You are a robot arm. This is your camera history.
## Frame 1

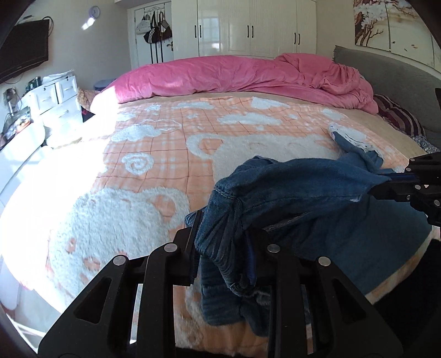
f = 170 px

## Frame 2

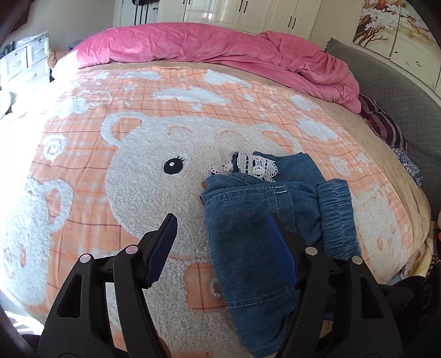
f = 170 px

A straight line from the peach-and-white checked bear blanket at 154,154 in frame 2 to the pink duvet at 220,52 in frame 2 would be 64.2 cm long.
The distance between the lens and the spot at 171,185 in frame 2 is 19.5 cm.
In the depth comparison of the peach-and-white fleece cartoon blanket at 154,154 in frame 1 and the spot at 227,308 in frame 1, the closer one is the spot at 227,308 in frame 1.
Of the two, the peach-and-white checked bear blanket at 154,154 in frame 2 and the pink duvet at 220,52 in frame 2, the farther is the pink duvet.
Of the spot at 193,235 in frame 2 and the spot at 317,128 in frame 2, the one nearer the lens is the spot at 193,235 in frame 2.
